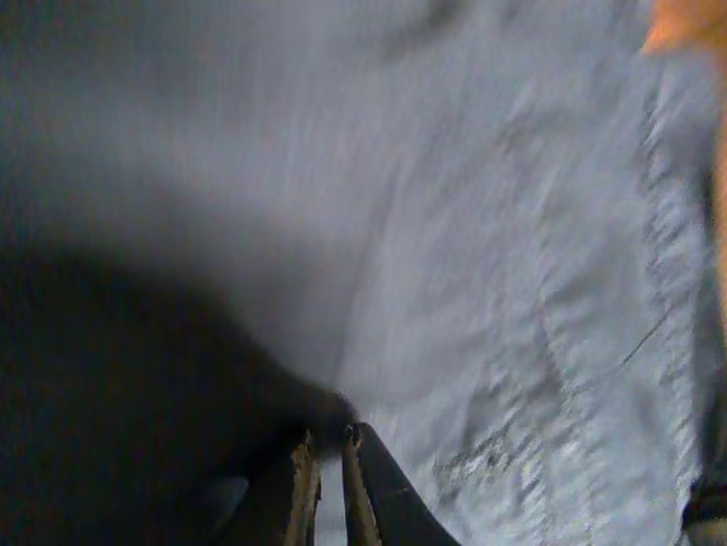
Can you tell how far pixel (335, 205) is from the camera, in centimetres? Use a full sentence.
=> Relative to the camera, pixel (335, 205) sits at a depth of 10.9 centimetres.
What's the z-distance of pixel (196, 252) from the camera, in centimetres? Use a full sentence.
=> The distance between the lens and pixel (196, 252) is 9.0 centimetres.
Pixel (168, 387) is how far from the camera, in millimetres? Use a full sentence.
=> Along the camera's viewing axis, pixel (168, 387) is 87 millimetres out.
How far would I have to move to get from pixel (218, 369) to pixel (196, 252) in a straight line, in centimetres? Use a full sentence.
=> The estimated distance from pixel (196, 252) to pixel (218, 369) is 2.3 centimetres.
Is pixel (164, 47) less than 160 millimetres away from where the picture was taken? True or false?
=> True
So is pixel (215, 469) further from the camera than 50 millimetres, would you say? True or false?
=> True
